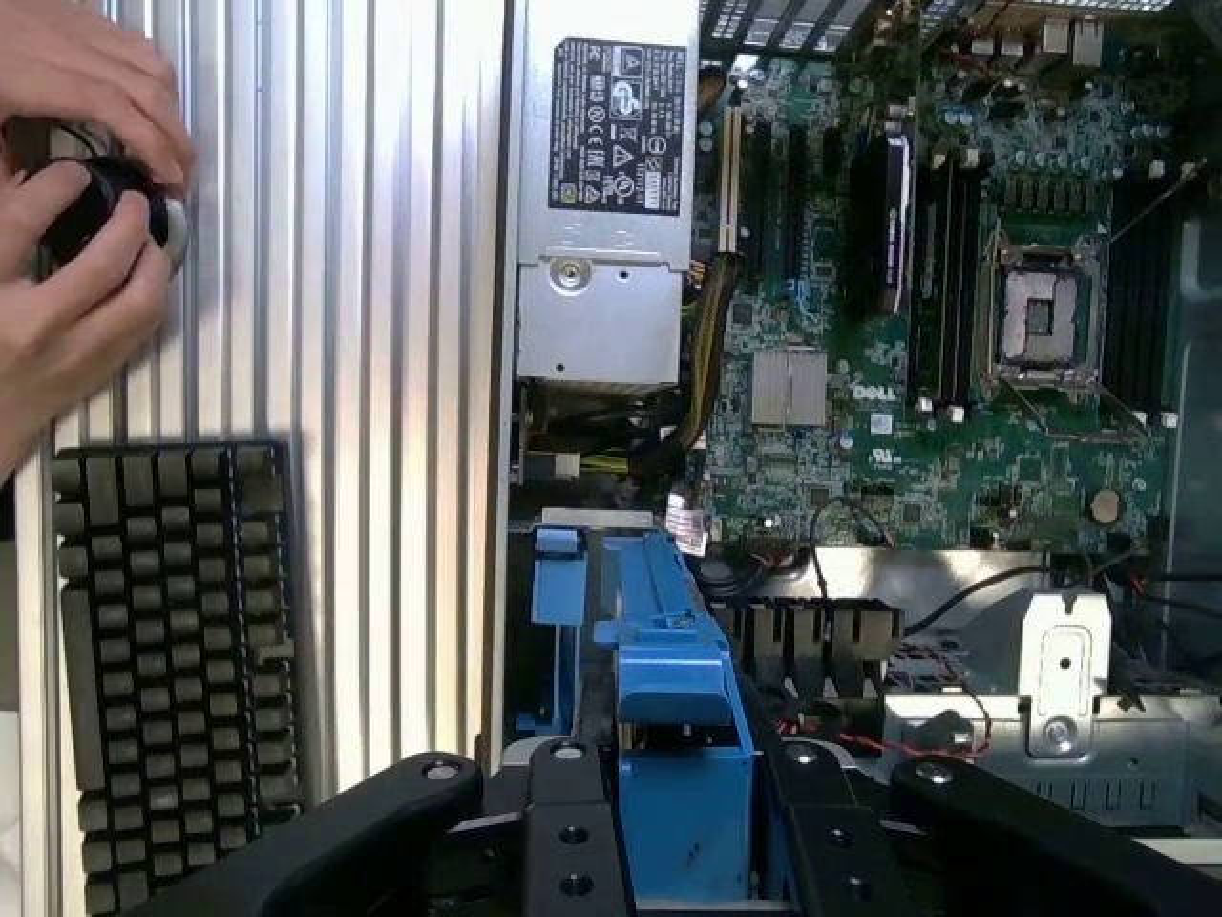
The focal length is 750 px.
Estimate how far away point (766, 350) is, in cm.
44.3
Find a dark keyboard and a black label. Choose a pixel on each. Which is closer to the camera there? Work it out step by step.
Dark keyboard: pixel (172, 533), depth ≈ 41.6 cm
Black label: pixel (617, 94), depth ≈ 28.5 cm
Compare the depths: 28.5 < 41.6
Answer: black label
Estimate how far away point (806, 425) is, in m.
0.44
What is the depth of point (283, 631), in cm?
43.0
